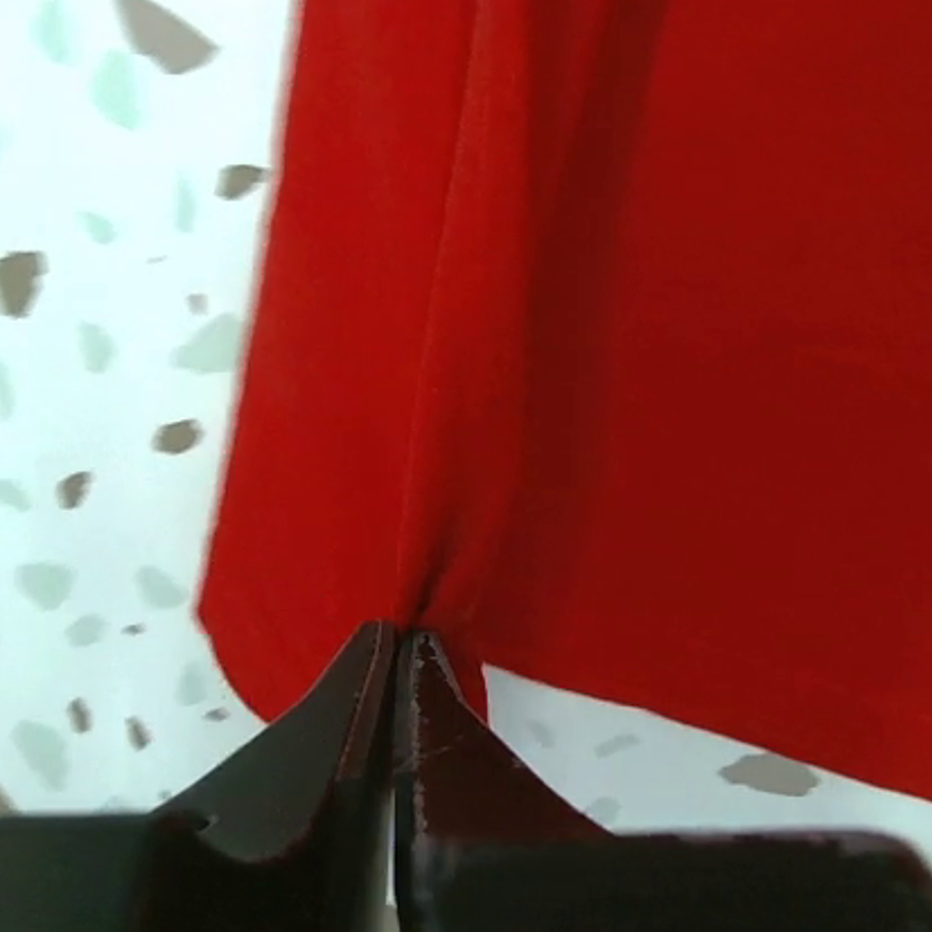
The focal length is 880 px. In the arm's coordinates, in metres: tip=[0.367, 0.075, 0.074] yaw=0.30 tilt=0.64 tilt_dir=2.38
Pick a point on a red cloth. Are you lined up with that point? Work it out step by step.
Red cloth: pixel (700, 355)
Spot straight below the gripper: (491, 537)
Gap right in the image ≈ 0.041 m
Gap up in the image ≈ 0.043 m
Image right, in the arm's axes = (cos(yaw), sin(yaw)) = (cos(0.30), sin(0.30)) = (0.955, 0.296)
Image up, in the arm's axes = (-sin(yaw), cos(yaw)) = (-0.296, 0.955)
Move = gap right * image right + gap up * image up = 0.041 * (0.955, 0.296) + 0.043 * (-0.296, 0.955) = (0.026, 0.053) m
Target = tip + move = (0.367, 0.075) + (0.026, 0.053) = (0.393, 0.128) m
Distance to move = sqrt(0.026^2 + 0.053^2) = 0.059 m
Lined up (within 0.02 m)? 0.059 >= 0.02, so no
